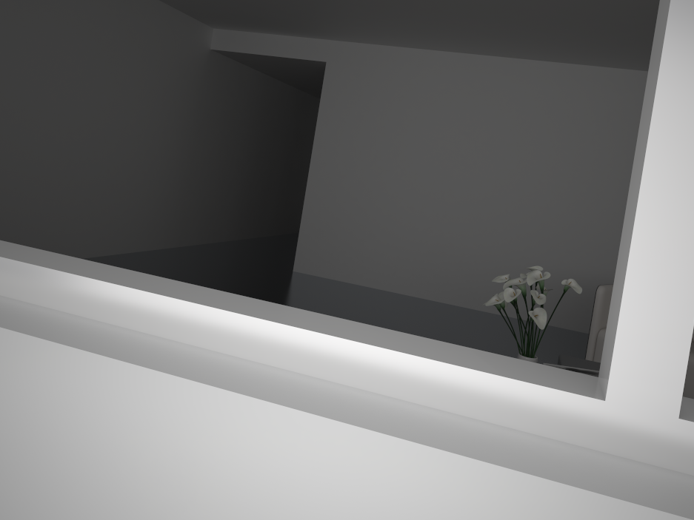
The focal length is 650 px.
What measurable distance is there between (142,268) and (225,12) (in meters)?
2.59

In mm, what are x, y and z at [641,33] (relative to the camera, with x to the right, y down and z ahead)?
(2184, -1668, 4638)

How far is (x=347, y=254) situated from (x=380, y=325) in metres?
1.78

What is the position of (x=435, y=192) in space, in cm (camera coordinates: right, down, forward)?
(89, -68, 651)

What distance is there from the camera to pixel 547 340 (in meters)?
5.62

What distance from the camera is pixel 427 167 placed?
6.52 metres

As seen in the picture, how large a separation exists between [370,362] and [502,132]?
18.9ft

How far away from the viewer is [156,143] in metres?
6.57

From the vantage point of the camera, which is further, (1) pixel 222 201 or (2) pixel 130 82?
(1) pixel 222 201

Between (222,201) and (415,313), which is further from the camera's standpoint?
(222,201)

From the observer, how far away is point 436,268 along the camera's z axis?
658cm

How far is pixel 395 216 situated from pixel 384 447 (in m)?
5.51

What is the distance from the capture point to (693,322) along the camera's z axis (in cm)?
76

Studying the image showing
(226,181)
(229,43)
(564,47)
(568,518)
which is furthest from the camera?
(226,181)

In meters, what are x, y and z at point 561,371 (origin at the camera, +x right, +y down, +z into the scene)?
(0.29, 0.15, 0.90)

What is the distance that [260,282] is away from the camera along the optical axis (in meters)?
6.11

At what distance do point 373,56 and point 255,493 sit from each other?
5876 mm

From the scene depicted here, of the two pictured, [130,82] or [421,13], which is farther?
[130,82]

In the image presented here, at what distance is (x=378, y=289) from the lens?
677cm

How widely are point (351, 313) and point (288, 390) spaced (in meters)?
4.63

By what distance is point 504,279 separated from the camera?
3622mm

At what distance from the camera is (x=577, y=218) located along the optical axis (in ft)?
20.1

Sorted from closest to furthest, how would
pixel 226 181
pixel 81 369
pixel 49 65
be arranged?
pixel 81 369, pixel 49 65, pixel 226 181
